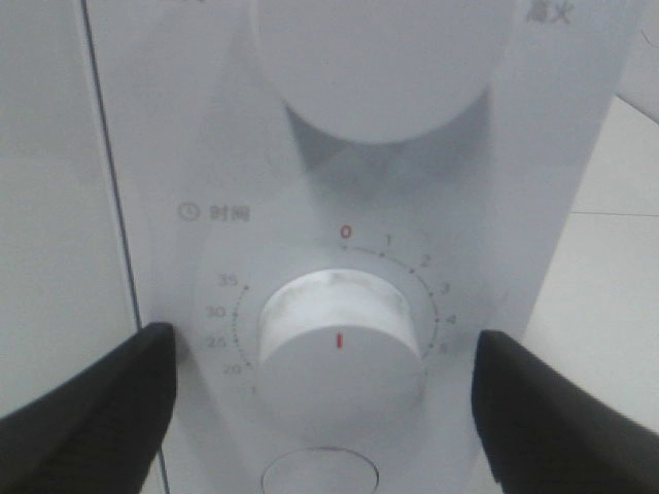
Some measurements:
My hand camera: how far up or down to the timer dial at (340, 341) from my aim? 0.8 in up.
